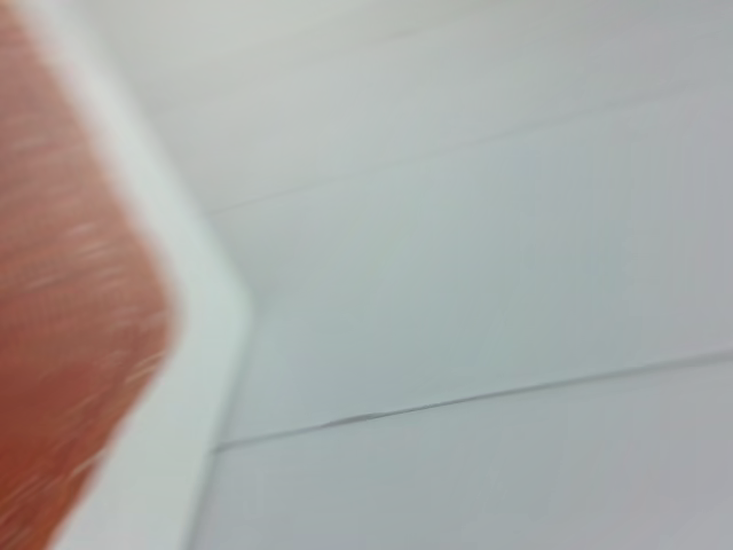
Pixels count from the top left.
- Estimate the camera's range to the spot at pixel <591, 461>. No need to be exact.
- approx. 468 millimeters
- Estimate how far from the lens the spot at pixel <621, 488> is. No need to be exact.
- approx. 448 millimeters
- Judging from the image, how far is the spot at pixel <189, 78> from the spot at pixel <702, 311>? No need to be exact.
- approx. 721 millimeters
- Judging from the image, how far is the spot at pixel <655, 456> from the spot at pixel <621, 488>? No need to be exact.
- approx. 31 millimeters
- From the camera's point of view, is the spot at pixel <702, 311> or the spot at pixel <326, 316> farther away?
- the spot at pixel <326, 316>
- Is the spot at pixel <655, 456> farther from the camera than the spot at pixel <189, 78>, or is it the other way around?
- the spot at pixel <189, 78>
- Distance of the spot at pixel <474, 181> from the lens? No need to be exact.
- approx. 691 millimeters
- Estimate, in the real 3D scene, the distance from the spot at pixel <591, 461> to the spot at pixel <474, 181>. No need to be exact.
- approx. 315 millimeters
